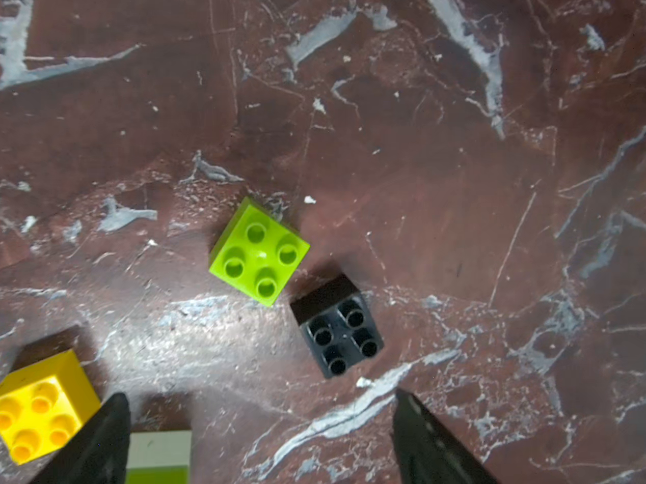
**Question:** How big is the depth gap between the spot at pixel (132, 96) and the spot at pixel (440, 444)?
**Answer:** 0.045 m.

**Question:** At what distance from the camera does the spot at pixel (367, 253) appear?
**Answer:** 0.180 m.

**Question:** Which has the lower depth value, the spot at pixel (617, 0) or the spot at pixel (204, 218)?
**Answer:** The spot at pixel (204, 218).

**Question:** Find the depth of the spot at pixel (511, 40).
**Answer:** 0.172 m.

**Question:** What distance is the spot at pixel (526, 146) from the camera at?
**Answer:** 0.190 m.

